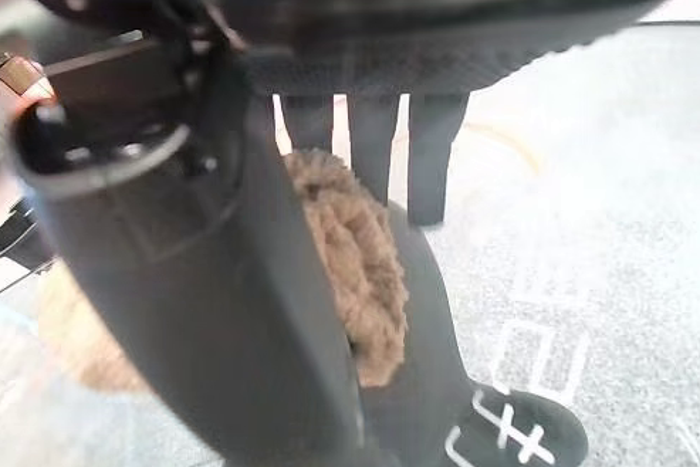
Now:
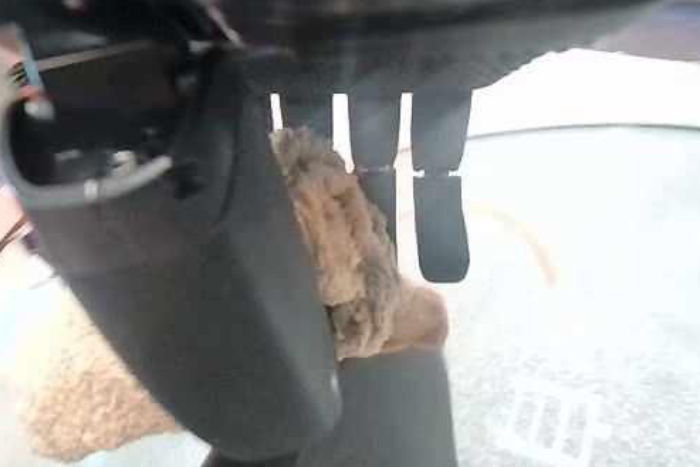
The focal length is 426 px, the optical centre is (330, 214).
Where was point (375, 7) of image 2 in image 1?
on the gripper
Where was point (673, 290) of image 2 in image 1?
[640, 168]
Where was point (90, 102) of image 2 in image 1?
on the gripper
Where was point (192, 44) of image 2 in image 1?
on the gripper
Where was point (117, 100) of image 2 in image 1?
on the gripper
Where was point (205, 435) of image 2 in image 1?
on the gripper
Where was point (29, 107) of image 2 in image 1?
on the gripper
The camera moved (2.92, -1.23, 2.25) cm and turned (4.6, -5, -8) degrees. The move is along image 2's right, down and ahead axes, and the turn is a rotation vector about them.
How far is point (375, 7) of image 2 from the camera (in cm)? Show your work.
In image 1: it moves with the camera, so can't triangulate
Estimated depth: about 5.1 cm
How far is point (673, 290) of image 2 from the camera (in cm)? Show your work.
In image 1: (640, 168)
Lens distortion: small
Without the rotation = (640, 168) rotated by (-4.6, 5, 8) degrees = (702, 250)
Parallax in y = 250 - 290 = -40 px
Pixels from centre = 250 - 214 = 36 px
Depth = (focal length * move down - pixels from centre * move ahead) / parallax = (426 * (-1.23) - 36 * 2.25) / (-40) = (-523.98 - 81) / (-40) = -604.98 / (-40) = 15.1 cm
